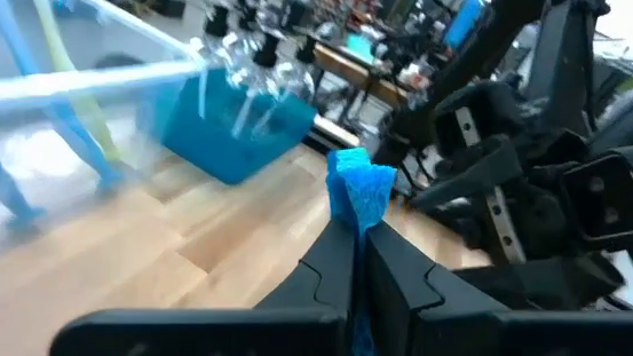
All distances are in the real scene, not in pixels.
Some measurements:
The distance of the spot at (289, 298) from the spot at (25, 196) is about 317 mm.
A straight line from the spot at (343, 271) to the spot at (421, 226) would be 599 mm long.
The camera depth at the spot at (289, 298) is 62 mm.
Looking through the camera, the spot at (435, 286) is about 65 mm away.
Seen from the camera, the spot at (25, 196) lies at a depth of 290 mm.
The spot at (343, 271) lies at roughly 71 mm from the camera.
